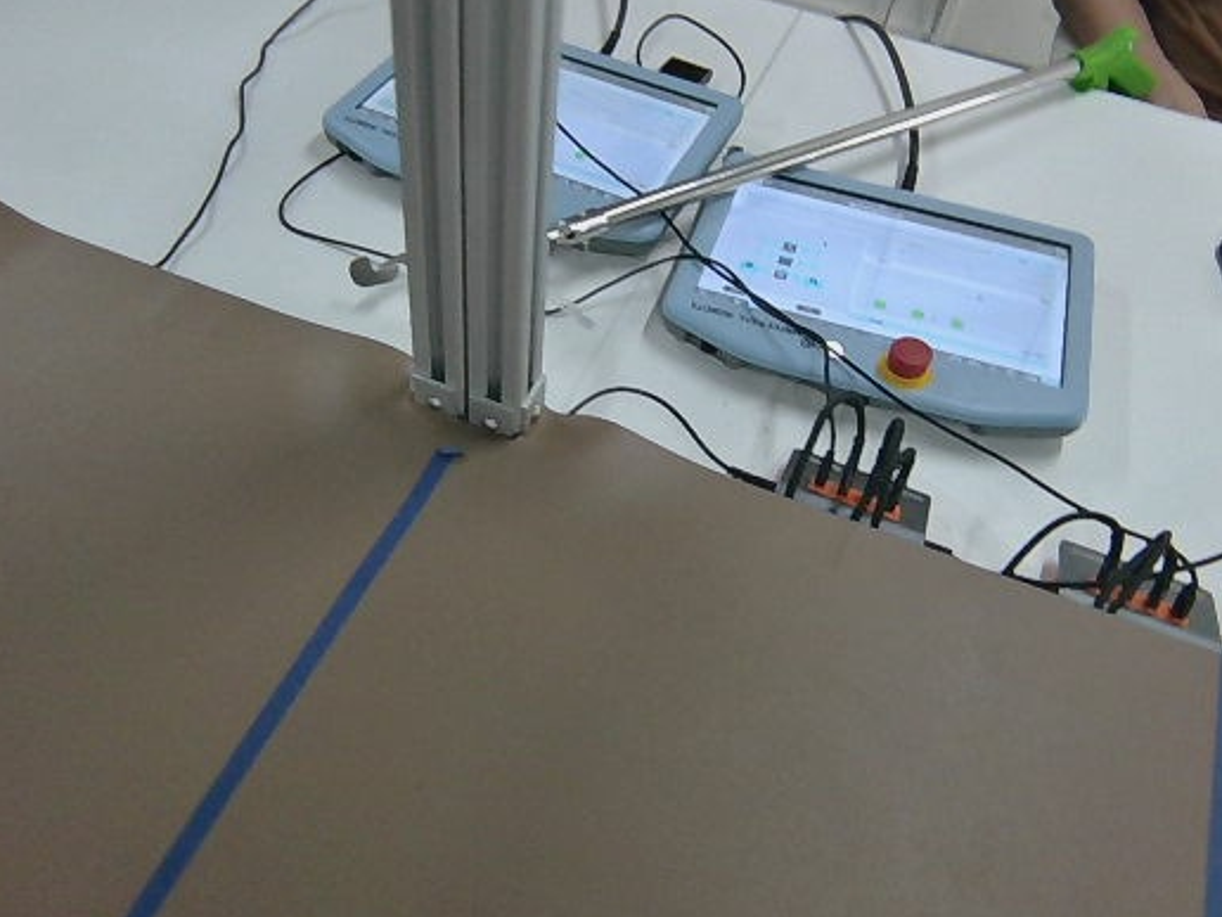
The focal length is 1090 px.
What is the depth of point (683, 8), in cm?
110.4
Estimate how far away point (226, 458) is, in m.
0.564
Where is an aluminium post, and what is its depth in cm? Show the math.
Pixel: (472, 124)
Edge pixels: (399, 137), (552, 137)
Apparent span = 552 - 399 = 153 px
Physical span: about 6.6 cm
Distance from the camera = focal length * physical span / apparent span = 1090 * 6.6 / 153 = 47.0 cm
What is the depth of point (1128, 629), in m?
0.542
